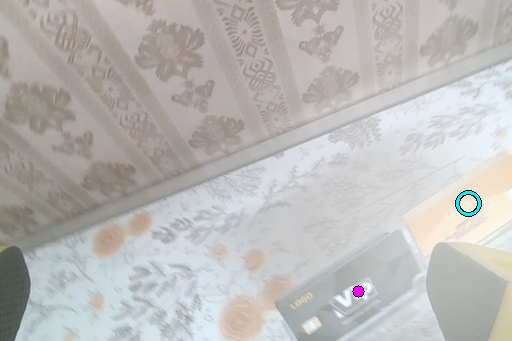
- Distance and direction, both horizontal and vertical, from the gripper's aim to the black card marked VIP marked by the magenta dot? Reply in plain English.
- 0.089 m to the right and 0.147 m down, then it's aligned.
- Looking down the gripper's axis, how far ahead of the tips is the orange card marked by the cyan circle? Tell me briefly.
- 0.148 m or so.
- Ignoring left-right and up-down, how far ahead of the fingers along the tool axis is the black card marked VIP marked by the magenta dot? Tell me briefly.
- Around 0.118 m forward.
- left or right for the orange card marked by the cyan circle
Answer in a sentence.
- I'm going with right.
